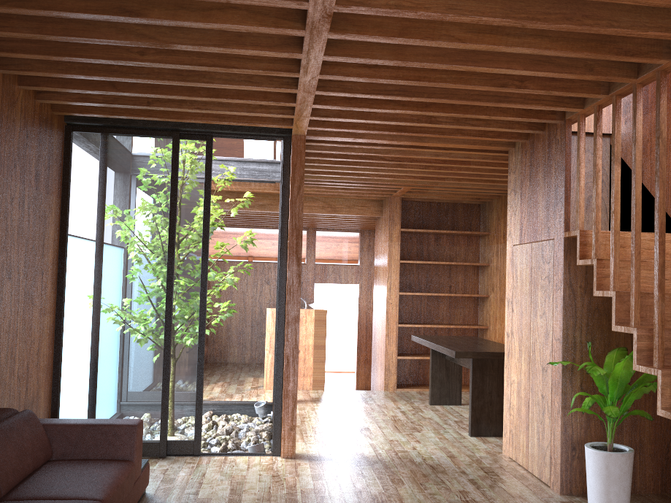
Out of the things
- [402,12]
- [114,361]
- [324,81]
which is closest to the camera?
[402,12]

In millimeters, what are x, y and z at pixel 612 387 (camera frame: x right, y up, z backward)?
(1484, -726, -3408)

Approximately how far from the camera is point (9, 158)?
362 cm

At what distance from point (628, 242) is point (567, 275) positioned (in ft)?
1.31

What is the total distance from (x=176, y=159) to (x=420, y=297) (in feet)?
14.0

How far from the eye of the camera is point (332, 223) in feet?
30.9

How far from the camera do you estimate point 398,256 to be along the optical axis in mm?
7655

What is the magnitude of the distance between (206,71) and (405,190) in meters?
3.94

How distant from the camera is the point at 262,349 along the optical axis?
32.6 ft

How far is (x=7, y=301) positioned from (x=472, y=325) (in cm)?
552

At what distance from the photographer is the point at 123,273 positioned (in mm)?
4538

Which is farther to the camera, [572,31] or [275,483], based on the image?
[275,483]

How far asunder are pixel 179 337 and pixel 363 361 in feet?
19.0

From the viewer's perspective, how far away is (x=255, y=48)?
3.00 m

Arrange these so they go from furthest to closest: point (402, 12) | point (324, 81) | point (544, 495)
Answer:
point (544, 495) > point (324, 81) > point (402, 12)

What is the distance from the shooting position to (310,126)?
4428 mm

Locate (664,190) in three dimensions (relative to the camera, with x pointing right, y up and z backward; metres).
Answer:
(1.56, 0.29, -3.02)

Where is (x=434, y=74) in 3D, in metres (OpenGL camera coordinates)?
(0.52, 0.92, -3.37)

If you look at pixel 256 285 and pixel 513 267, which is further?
pixel 256 285

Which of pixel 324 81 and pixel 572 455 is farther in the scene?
pixel 572 455

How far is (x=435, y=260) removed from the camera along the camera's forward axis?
26.6 feet

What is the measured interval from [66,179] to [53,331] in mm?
1035

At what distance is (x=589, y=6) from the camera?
102 inches
